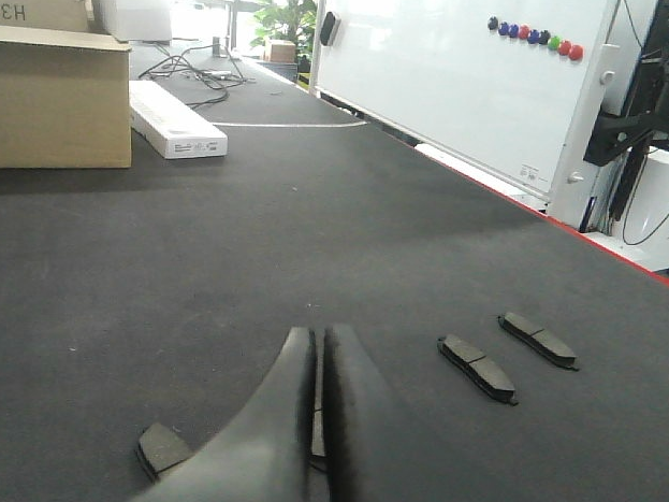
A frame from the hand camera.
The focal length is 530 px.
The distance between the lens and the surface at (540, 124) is 1.142 meters.
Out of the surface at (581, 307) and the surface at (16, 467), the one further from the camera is the surface at (581, 307).
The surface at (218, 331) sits 0.612 meters from the camera.
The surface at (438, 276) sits 0.811 meters from the camera.
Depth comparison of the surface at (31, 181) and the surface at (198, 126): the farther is the surface at (198, 126).
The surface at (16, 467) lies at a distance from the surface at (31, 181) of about 0.638 meters.
